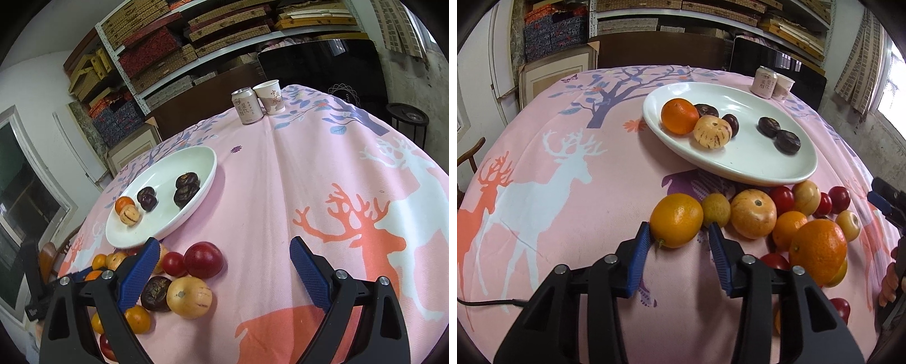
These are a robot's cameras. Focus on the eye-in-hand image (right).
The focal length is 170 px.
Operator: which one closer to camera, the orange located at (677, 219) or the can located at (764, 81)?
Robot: The orange, by the look of it.
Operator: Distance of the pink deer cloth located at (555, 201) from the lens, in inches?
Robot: 5.2 in from the camera.
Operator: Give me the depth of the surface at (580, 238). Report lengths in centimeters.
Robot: It's roughly 11.7 cm from the lens.
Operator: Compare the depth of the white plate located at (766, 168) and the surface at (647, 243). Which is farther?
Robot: The white plate located at (766, 168) is more distant.
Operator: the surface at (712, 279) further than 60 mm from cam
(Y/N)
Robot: Y
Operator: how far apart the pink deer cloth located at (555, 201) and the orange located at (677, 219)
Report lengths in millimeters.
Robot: roughly 117 mm
